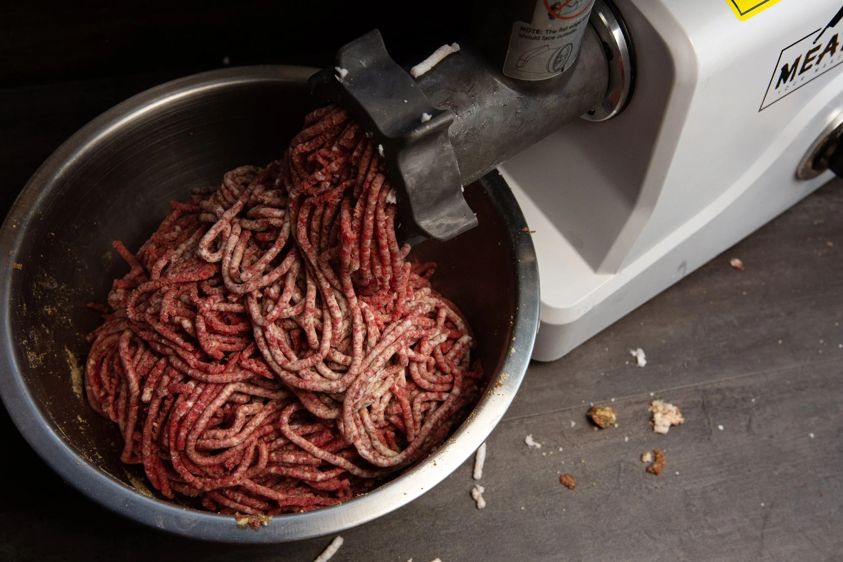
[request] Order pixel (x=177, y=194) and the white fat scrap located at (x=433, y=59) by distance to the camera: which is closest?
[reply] white fat scrap located at (x=433, y=59)
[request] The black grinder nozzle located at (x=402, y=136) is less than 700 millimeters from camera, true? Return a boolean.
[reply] True
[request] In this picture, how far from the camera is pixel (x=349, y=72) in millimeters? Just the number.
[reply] 374
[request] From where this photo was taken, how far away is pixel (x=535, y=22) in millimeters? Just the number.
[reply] 371
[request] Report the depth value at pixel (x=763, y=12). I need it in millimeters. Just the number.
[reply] 398
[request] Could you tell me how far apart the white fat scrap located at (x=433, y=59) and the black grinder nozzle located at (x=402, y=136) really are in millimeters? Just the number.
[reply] 48
